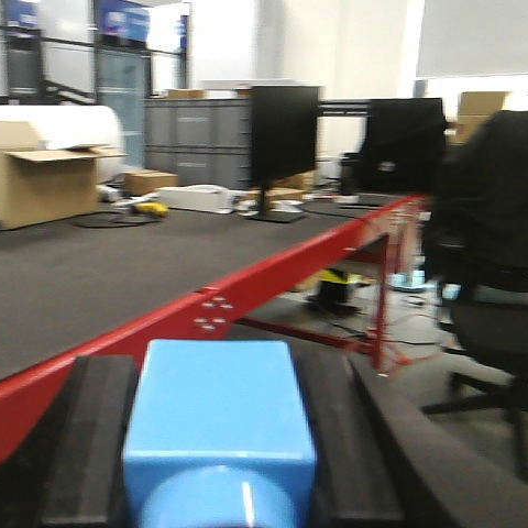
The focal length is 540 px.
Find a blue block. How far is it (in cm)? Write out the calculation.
Position in the image: (220, 402)
Edge pixels: (127, 433), (309, 433)
Size in the image = 309 − 127 = 182 px
Actual size ≈ 2.9 cm
Depth = focal length × actual size ÷ size in the image = 540 × 2.9 ÷ 182 = 8.6 cm
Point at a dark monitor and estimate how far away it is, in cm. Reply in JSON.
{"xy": [284, 138], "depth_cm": 176.2}
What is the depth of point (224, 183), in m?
2.364
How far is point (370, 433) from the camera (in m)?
0.093
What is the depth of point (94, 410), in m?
0.095
